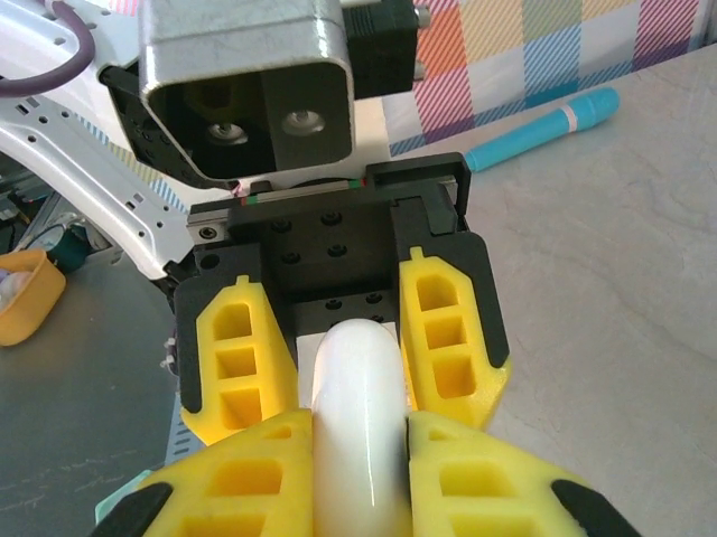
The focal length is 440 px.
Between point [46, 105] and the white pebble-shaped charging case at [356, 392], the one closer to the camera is the white pebble-shaped charging case at [356, 392].
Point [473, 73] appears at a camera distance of 0.679 m.
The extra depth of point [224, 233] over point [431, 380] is 0.028 m.
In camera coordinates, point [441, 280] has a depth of 0.124 m.
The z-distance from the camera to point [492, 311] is 0.119 m.
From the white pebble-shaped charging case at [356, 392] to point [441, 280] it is 0.048 m.
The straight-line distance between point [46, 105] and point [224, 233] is 0.307 m.
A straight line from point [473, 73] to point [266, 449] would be 0.721 m long.
